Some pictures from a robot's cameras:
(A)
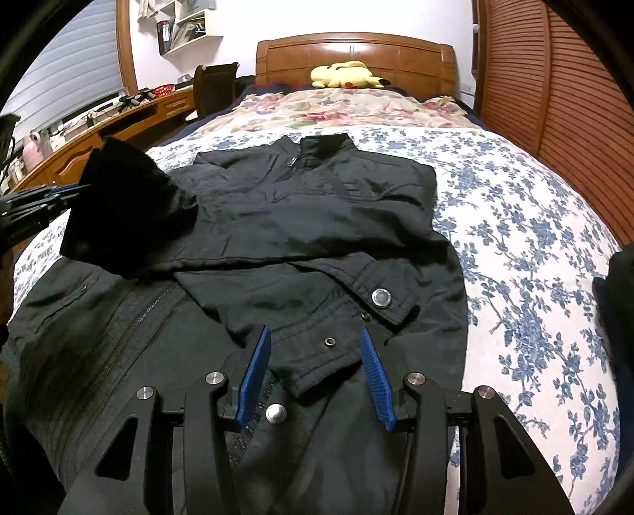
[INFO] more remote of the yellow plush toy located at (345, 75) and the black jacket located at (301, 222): The yellow plush toy
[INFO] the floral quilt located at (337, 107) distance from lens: 1053 mm
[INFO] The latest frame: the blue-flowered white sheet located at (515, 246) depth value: 248 mm
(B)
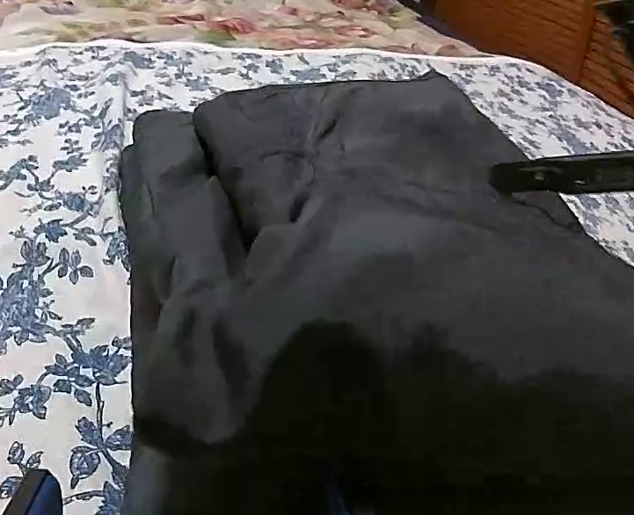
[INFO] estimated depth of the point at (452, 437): 108 mm
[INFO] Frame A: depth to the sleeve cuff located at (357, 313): 189 mm
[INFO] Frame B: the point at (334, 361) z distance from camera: 100 mm
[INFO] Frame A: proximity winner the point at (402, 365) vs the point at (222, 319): The point at (402, 365)
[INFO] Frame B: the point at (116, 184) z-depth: 317 mm
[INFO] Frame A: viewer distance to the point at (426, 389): 69 mm
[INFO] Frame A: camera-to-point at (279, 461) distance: 112 mm
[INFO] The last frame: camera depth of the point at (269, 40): 878 mm
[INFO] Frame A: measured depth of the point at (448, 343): 157 mm
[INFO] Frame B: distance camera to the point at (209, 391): 100 mm
